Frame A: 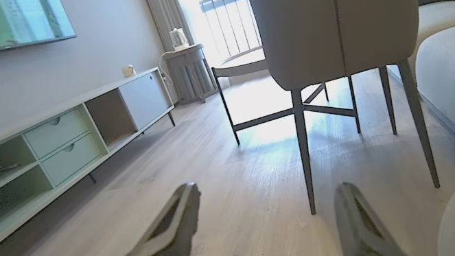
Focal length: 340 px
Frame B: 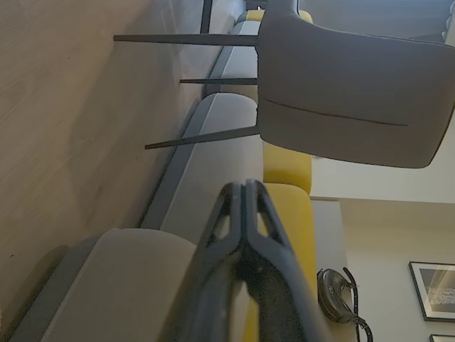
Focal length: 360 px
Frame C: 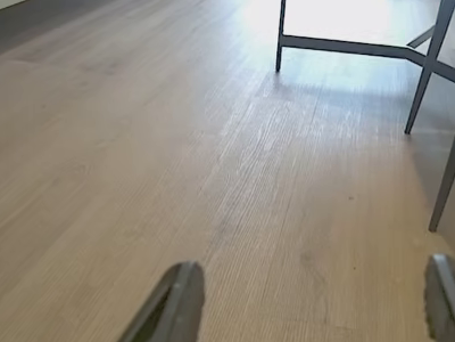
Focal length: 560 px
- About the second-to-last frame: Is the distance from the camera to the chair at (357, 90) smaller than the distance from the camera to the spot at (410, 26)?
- Yes.
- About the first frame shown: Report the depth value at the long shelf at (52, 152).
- I'd say 6.1 ft.
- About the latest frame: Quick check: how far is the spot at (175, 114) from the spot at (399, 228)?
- My estimate is 2.4 ft.
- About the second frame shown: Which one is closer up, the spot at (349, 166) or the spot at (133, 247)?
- The spot at (133, 247) is closer.
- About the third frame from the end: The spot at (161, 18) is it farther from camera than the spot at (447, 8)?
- Yes.
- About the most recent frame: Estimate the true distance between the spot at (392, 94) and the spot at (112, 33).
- That's roughly 3.6 ft.
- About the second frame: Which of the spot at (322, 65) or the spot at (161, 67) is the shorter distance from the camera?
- I'd say the spot at (322, 65).
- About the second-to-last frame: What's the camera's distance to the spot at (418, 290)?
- It's 7.6 ft away.
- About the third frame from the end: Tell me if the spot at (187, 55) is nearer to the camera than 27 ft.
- Yes.
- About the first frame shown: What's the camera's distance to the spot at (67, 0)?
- That's 9.5 ft.
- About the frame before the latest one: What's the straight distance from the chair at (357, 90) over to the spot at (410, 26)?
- Somewhere around 10.7 ft.
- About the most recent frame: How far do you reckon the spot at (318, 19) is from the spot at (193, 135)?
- I'd say 4.3 ft.
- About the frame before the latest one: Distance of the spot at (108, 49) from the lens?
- The camera is 3.3 ft from the spot at (108, 49).
